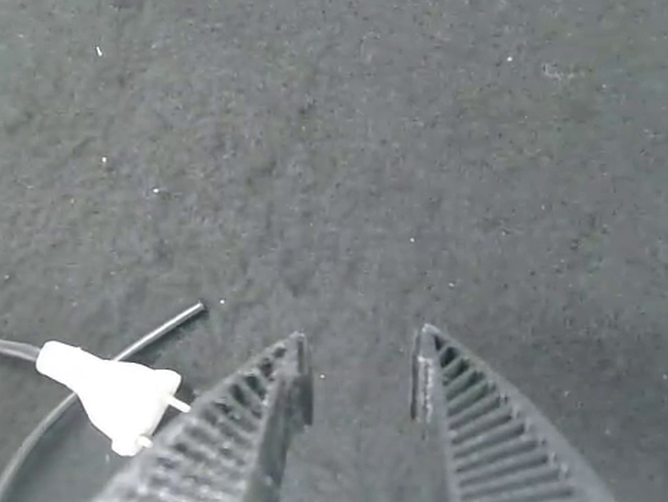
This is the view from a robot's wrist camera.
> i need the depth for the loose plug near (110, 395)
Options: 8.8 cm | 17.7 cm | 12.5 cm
17.7 cm
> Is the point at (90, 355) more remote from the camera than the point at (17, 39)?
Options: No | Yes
No
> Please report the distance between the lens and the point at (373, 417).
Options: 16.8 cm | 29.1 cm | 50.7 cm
16.8 cm
